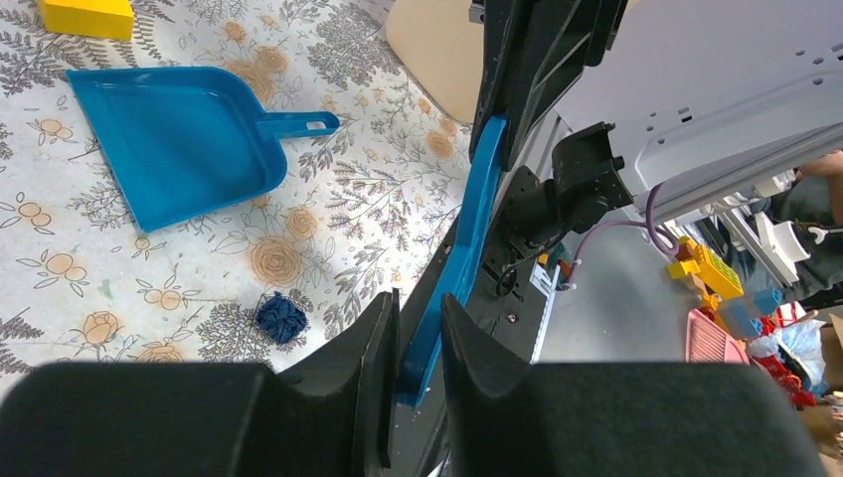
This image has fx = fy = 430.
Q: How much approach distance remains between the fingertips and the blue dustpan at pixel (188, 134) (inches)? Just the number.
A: 7.5
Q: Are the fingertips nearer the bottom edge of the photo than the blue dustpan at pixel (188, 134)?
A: yes
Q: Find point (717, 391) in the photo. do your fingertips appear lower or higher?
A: higher
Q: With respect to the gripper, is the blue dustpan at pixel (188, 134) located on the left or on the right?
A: left
